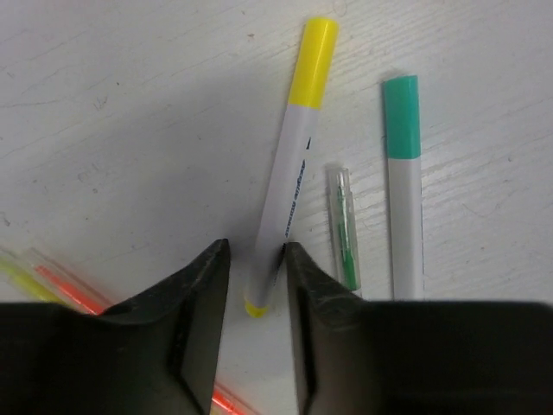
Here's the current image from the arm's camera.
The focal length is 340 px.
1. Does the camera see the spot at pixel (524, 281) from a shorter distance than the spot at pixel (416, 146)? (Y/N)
N
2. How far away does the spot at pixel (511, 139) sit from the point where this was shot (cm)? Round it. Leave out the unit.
14
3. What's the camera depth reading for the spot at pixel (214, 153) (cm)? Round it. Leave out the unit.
14
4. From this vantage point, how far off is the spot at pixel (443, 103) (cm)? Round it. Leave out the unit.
13
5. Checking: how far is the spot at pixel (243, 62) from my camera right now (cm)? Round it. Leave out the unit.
13
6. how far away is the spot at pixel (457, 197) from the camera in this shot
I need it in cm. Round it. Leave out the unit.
15
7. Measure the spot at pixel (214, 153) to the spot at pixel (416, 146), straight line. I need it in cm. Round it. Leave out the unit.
8
